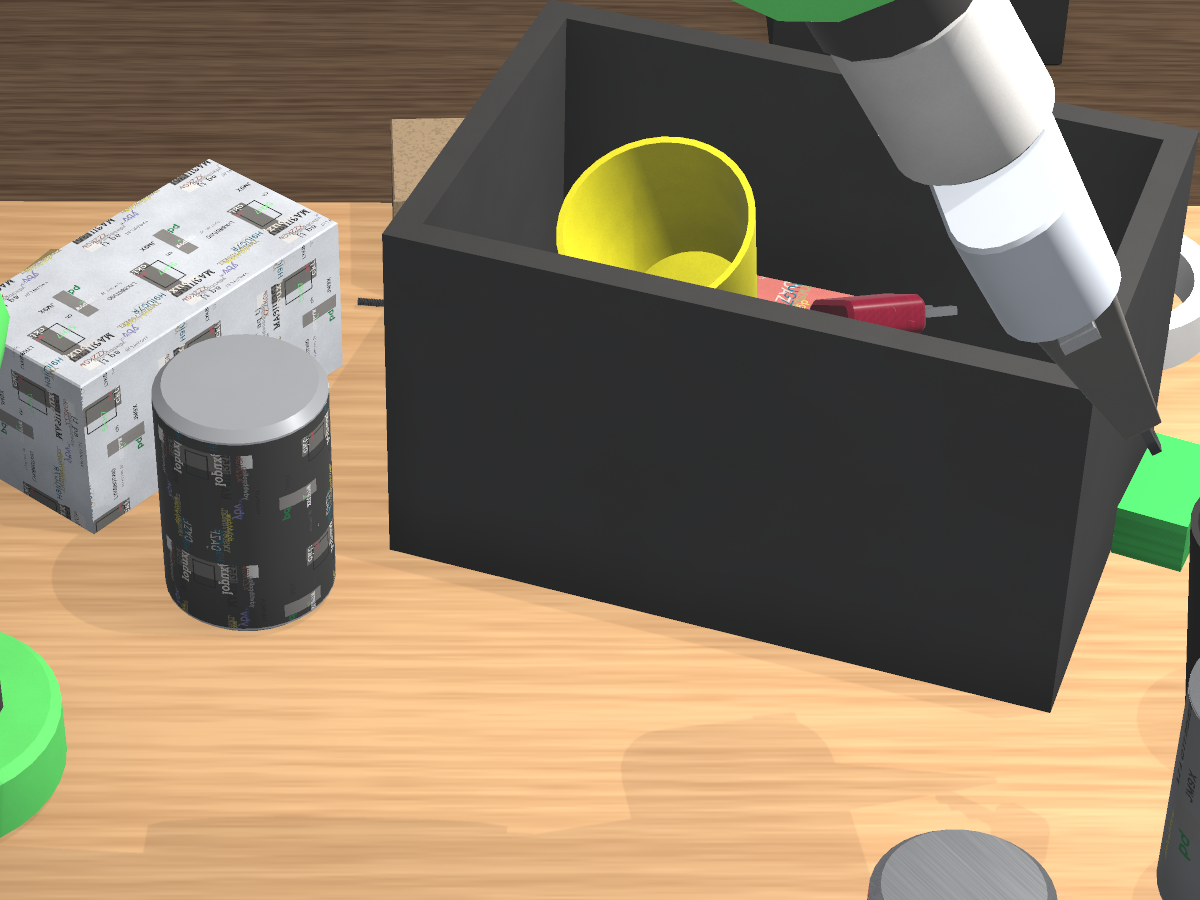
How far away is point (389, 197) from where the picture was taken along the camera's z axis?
281.7 cm

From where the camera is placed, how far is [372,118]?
9.544 ft

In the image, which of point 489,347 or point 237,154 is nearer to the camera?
point 489,347

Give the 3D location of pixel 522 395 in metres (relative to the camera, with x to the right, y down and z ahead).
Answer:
(-0.033, -0.023, 1.442)

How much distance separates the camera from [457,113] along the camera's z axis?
2.918 metres

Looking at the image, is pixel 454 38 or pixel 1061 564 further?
pixel 454 38

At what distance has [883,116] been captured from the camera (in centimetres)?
115.1

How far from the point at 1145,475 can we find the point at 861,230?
0.558ft

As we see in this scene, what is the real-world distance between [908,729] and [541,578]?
0.178 m

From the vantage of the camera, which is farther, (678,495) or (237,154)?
(237,154)

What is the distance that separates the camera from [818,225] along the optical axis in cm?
157.2

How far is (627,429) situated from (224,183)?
0.896 ft

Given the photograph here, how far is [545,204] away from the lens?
1.586 m

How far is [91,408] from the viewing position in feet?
4.874

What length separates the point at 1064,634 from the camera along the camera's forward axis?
4.694 ft

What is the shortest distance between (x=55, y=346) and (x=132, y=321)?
0.121 ft

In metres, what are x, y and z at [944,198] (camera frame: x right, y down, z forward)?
(0.117, -0.085, 1.167)
